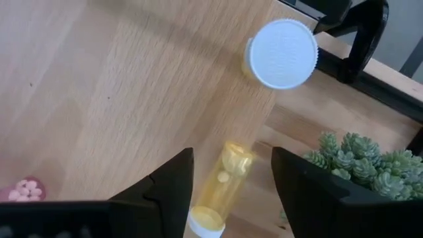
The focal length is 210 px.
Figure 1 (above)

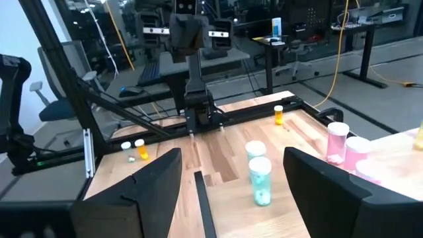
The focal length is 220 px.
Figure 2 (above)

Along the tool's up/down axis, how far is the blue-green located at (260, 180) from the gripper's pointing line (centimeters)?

10.2 cm down

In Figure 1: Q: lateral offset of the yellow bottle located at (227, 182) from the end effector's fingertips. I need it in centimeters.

0.2 cm to the left

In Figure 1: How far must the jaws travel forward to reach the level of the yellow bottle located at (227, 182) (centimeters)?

3.0 cm

